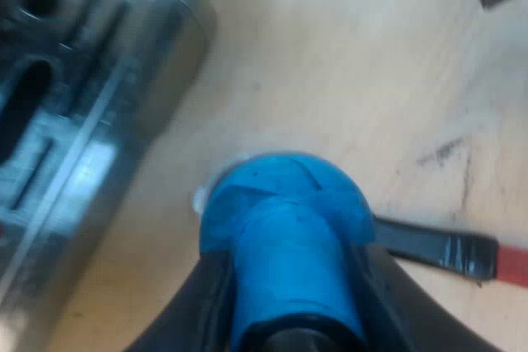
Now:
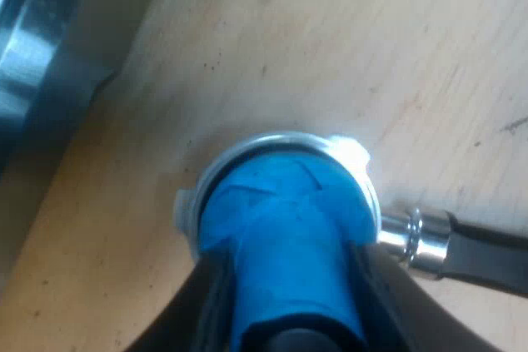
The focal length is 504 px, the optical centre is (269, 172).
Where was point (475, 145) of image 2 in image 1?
[396, 173]
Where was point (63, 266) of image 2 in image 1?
[130, 249]
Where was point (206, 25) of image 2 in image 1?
[220, 103]
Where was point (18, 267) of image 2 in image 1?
[102, 249]
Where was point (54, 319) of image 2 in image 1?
[122, 283]
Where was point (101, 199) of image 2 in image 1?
[154, 207]
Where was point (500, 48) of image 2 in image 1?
[409, 112]
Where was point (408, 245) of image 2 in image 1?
hidden
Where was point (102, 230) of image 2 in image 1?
[154, 226]
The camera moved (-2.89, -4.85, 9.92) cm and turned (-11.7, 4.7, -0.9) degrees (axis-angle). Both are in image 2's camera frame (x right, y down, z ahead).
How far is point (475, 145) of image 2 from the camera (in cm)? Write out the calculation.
Match in image 1: (396, 173)
Lens distortion: small
Without the rotation = (396, 173) rotated by (11.7, -4.7, 0.9) degrees = (356, 71)
Parallax in x = 356 - 475 = -119 px
Pixels from centre = 356 - 269 = 87 px
Depth = (focal length * move right - pixels from centre * move ahead) / parallax = (504 * (-2.89) - 87 * 9.92) / (-119) = (-1456.56 - 863.04) / (-119) = -2319.6 / (-119) = 19.5 cm
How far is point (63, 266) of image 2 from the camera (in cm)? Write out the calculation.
Match in image 1: (130, 249)
Lens distortion: small
Without the rotation = (130, 249) rotated by (11.7, -4.7, 0.9) degrees = (85, 144)
Parallax in y = 144 - 266 = -122 px
Pixels from centre = 144 - 172 = -28 px
Depth = (focal length * move down - pixels from centre * move ahead) / parallax = (504 * (-4.85) - (-28) * 9.92) / (-122) = (-2444.4 - (-277.76)) / (-122) = -2166.64 / (-122) = 17.8 cm
